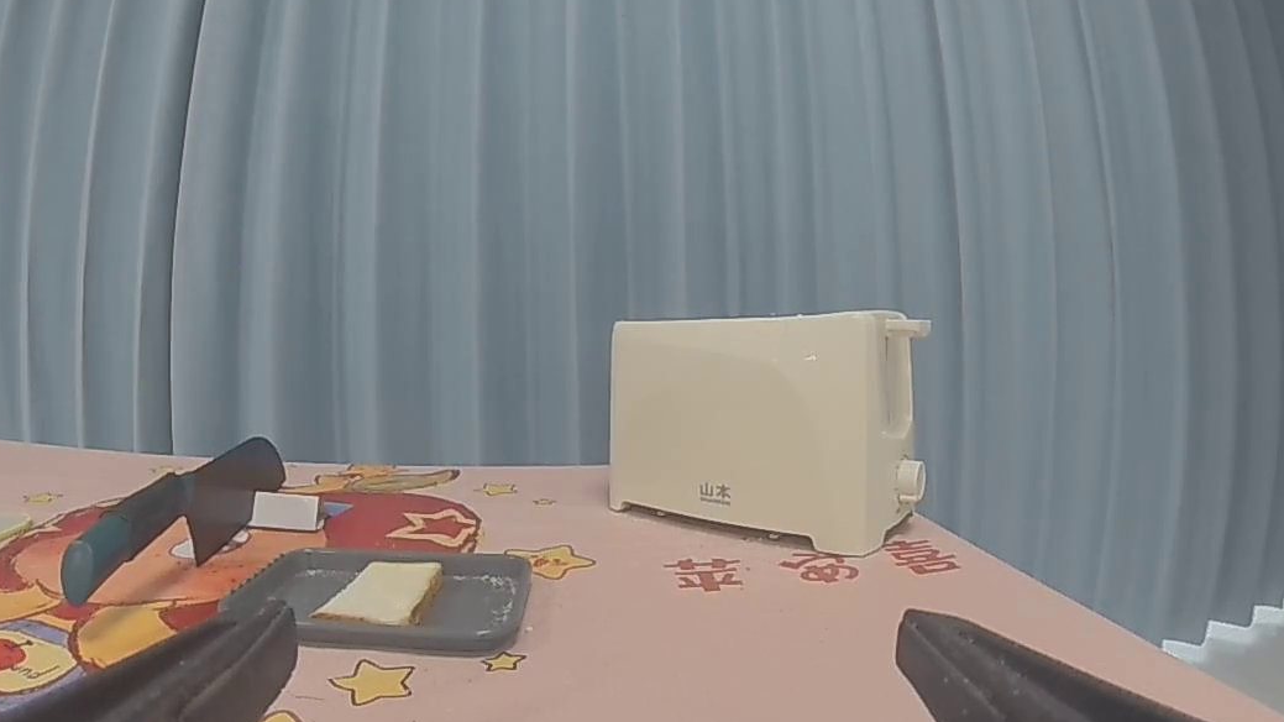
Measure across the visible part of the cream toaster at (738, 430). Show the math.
Actual span ≈ 23.6 cm
Edges: (609, 428), (914, 434)
Span in the image = √((914 - 609)² + (434 - 428)²) = 305 px
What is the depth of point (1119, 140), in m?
1.230
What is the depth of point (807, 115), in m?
1.241
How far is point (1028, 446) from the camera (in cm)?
120.8
